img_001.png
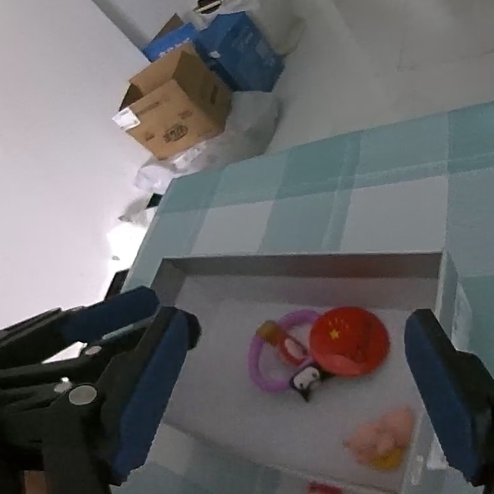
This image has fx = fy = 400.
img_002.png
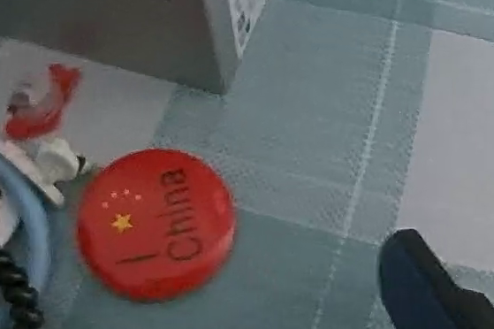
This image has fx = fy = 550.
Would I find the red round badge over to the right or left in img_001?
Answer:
right
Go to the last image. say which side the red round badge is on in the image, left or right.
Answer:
left
